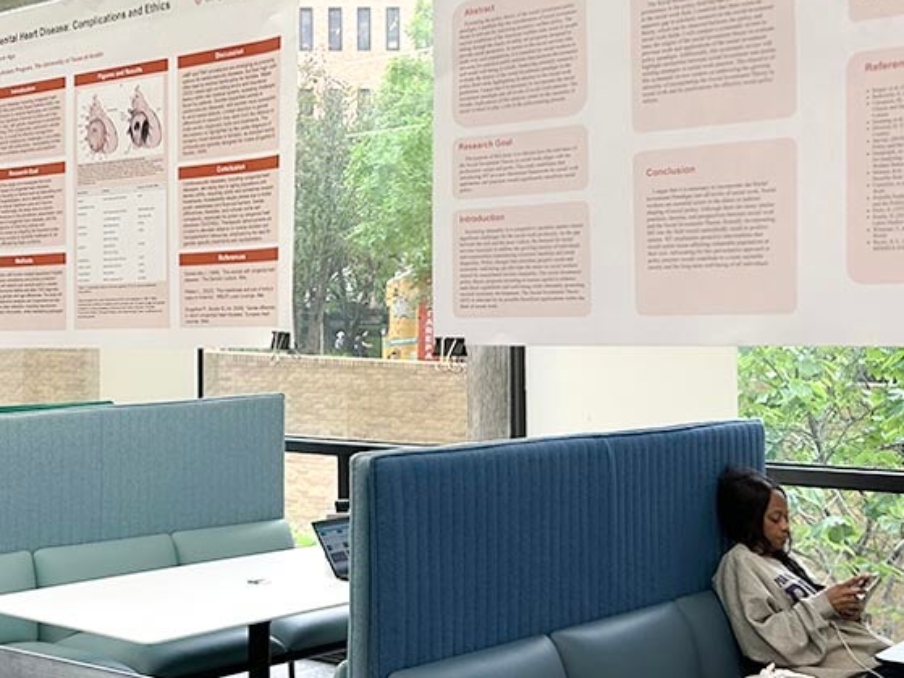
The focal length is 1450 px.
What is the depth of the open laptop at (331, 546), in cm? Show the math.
Opposite edges: (337, 514), (340, 579)
Physical span ≈ 18.7 cm
Apparent span = √((340 − 337)² + (579 − 514)²) = 65 px
Depth = focal length × physical span ÷ apparent span = 1450 × 18.7 ÷ 65 = 417.2 cm
